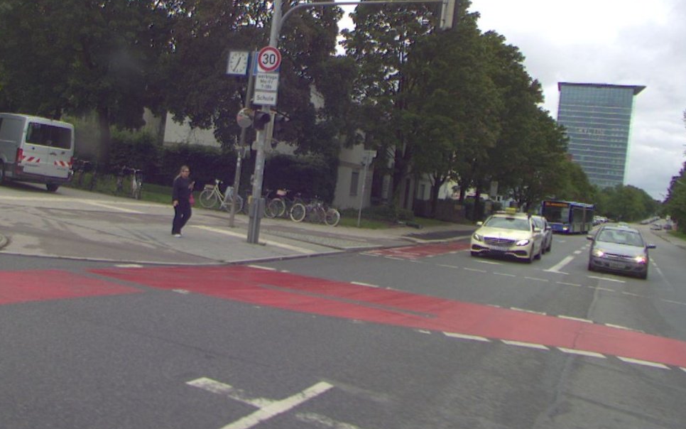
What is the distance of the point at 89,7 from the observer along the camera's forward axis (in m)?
31.4

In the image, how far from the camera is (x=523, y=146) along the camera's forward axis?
174ft

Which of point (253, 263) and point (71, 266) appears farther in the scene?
point (253, 263)

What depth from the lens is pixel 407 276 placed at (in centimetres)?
1511

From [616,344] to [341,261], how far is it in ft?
24.4

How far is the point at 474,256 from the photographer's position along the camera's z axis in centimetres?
2362

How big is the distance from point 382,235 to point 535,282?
1120 cm

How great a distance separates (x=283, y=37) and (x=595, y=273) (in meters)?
18.7

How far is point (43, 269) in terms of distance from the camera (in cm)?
898

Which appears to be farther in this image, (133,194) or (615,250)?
(133,194)

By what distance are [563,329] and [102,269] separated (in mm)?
6563

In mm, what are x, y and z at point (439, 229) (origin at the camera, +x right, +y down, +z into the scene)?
(4829, 733, 37502)

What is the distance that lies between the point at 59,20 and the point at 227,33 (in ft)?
23.9

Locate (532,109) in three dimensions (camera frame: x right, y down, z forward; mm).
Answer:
(13514, -7423, 53213)

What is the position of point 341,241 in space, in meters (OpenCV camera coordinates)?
(-0.11, 0.79, 21.53)

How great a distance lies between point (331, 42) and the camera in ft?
102

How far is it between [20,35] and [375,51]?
19375mm

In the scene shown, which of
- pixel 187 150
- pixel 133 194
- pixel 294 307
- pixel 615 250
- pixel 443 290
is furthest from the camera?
pixel 187 150

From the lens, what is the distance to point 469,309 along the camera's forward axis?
1137cm

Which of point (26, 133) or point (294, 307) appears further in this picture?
point (26, 133)

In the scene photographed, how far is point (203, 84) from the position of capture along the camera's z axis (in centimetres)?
2920

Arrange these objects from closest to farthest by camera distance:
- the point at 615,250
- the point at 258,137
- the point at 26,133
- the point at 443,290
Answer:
1. the point at 443,290
2. the point at 26,133
3. the point at 615,250
4. the point at 258,137

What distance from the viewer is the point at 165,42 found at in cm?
2972
